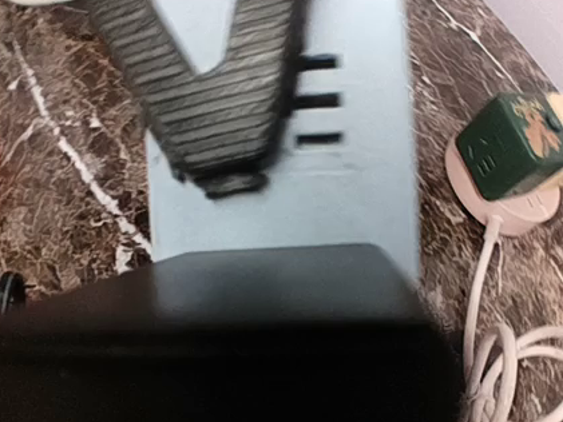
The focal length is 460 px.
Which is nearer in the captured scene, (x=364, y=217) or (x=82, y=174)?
(x=364, y=217)

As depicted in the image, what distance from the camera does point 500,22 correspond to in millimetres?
495

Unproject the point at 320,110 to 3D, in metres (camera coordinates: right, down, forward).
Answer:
(0.006, -0.015, 0.068)

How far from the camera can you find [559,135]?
26.6 centimetres

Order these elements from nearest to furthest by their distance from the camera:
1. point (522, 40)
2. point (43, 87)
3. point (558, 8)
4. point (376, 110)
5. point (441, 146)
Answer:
point (376, 110) < point (43, 87) < point (441, 146) < point (558, 8) < point (522, 40)

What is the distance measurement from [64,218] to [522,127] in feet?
0.91

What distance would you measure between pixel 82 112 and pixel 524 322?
34.1 cm

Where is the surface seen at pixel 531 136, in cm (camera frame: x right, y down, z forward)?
(15.4, -4.9, 25.4)

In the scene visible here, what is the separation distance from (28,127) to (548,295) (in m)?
0.40

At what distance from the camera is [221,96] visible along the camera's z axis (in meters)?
0.06

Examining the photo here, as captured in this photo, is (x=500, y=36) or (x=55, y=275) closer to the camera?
(x=55, y=275)

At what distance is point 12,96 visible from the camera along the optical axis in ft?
0.88

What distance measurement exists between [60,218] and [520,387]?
12.43 inches

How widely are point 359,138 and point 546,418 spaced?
214mm

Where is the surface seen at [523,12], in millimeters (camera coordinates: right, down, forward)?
(302, -261, 493)

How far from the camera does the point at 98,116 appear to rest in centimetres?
27.9

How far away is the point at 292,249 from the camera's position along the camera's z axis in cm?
6.6

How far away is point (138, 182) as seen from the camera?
0.871 ft

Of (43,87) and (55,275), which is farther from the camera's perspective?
(43,87)

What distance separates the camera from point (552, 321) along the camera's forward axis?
0.996 feet

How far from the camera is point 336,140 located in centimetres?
6.8

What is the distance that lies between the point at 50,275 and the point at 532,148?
289 millimetres

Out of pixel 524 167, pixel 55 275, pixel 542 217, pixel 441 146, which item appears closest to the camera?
pixel 55 275
